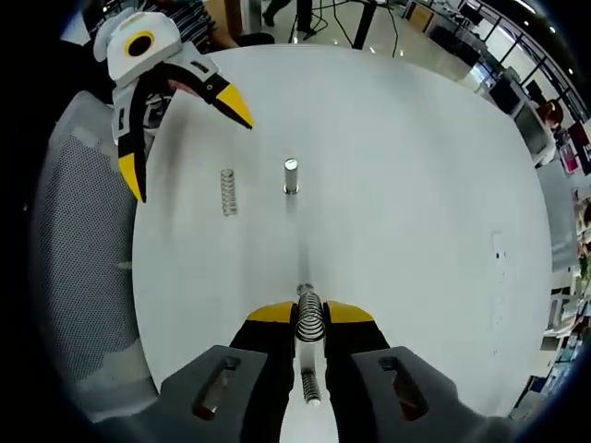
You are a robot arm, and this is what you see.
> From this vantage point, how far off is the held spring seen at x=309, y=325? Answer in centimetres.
9.9
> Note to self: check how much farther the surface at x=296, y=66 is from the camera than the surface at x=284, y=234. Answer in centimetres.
7.7
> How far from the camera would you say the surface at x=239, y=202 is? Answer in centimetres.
21.1
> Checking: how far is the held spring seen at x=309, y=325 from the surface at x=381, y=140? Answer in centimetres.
25.0
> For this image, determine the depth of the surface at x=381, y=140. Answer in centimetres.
24.6
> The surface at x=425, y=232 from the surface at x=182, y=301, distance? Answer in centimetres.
30.6
